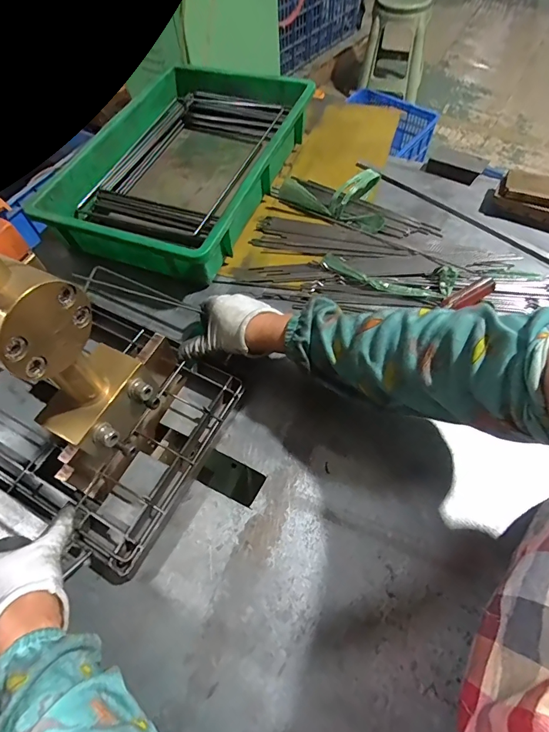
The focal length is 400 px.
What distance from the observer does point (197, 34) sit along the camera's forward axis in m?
1.093

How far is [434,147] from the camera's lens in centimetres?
197.4

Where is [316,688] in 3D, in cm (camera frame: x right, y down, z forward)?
(3.5, 27.2, 33.6)

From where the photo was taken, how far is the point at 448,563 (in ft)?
1.241

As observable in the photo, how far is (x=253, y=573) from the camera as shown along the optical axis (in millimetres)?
385

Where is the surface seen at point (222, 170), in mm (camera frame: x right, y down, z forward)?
(-90, -337, 687)

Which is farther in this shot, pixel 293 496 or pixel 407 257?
pixel 407 257

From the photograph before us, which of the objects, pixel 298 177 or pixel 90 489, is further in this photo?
pixel 298 177

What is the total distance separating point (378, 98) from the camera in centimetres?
172.4

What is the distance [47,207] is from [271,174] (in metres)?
0.332

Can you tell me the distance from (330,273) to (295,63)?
2293mm

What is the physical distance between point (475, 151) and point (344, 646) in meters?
2.271

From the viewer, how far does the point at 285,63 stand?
2.196 m

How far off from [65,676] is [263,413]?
286 millimetres

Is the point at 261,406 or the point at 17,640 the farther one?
the point at 261,406

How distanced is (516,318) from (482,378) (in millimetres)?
53

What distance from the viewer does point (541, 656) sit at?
0.692 ft

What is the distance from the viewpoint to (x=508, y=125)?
2081 millimetres

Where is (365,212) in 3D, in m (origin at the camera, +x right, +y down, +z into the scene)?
(0.138, -0.232, 0.605)

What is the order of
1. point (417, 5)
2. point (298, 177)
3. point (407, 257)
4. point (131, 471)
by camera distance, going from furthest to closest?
point (417, 5), point (298, 177), point (407, 257), point (131, 471)

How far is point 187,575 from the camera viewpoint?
1.270 ft

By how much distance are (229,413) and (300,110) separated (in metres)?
0.488

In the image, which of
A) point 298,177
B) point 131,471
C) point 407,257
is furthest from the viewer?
point 298,177
